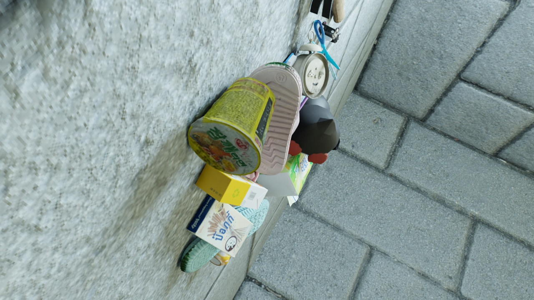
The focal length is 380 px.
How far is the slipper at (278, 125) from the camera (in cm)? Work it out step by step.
Edges: (271, 62), (280, 172)
Physical span across the line of sight ~ 18.6 cm
Span in the image = sqrt((280 - 271)**2 + (172 - 62)**2) = 110 px
Depth = focal length * physical span / span in the image = 380 * 18.6 / 110 = 64.3 cm
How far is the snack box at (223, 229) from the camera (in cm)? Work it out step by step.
Edges: (196, 210), (244, 239)
Physical span across the line of sight ~ 11.1 cm
Span in the image = sqrt((244 - 196)**2 + (239 - 210)**2) = 56 px
Depth = focal length * physical span / span in the image = 380 * 11.1 / 56 = 75.3 cm
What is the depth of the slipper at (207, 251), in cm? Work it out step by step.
Edges: (180, 261), (268, 203)
Physical span across the line of sight ~ 23.6 cm
Span in the image = sqrt((268 - 180)**2 + (261 - 203)**2) = 105 px
Depth = focal length * physical span / span in the image = 380 * 23.6 / 105 = 85.4 cm
